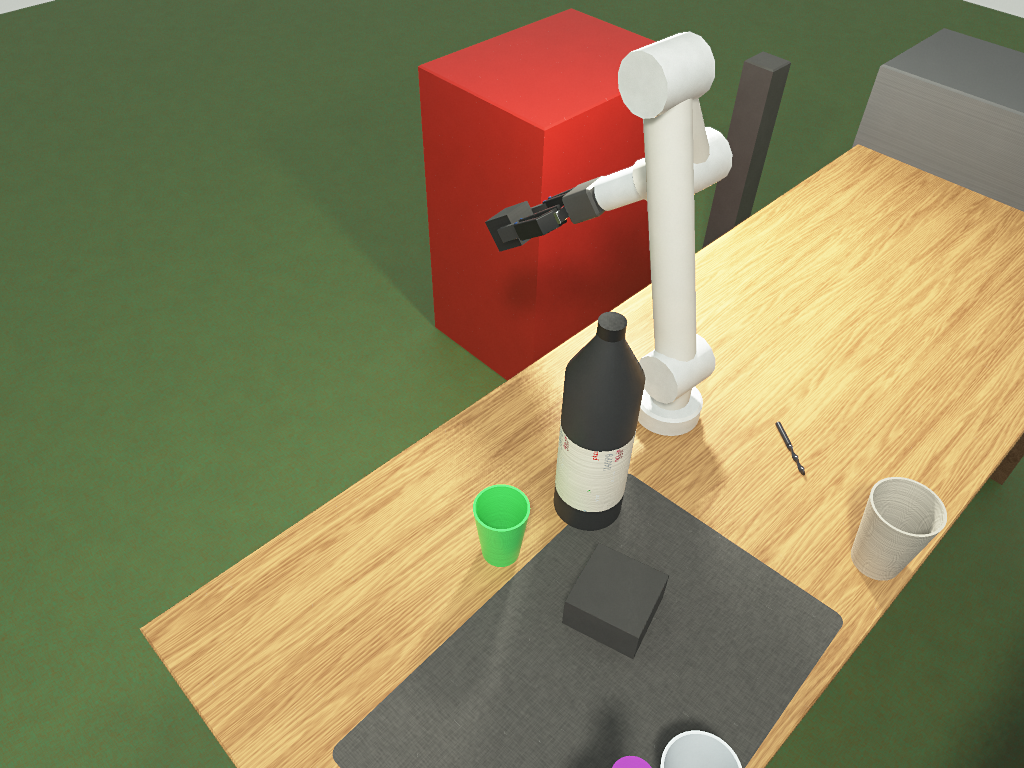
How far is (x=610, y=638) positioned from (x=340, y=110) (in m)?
2.972

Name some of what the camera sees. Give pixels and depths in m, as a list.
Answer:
- bottle (598, 427): 0.883 m
- cup (905, 512): 0.971 m

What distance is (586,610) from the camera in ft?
2.914

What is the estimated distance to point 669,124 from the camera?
88.8 cm

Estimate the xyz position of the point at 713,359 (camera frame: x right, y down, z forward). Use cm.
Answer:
(27.1, -3.3, 109.0)

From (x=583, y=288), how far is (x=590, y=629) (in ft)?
4.309

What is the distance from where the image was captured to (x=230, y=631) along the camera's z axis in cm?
91.8

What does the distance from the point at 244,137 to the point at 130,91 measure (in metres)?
0.686

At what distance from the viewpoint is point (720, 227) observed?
2.417 metres

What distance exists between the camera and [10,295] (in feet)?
8.190

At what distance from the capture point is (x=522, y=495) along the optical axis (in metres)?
0.948

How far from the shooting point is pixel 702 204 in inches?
115.04

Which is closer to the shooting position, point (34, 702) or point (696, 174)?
point (696, 174)

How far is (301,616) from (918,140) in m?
1.480

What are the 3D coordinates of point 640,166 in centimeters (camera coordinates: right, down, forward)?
(16.7, -28.3, 105.5)

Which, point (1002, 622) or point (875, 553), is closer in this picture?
point (875, 553)

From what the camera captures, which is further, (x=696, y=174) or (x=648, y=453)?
(x=648, y=453)

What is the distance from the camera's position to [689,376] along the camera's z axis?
3.499ft
